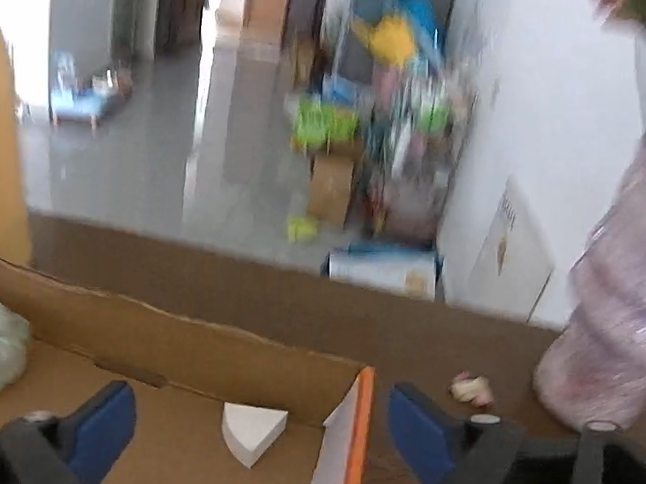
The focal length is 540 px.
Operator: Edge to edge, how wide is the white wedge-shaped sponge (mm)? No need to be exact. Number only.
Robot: 36
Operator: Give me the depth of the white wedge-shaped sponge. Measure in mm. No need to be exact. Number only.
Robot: 341
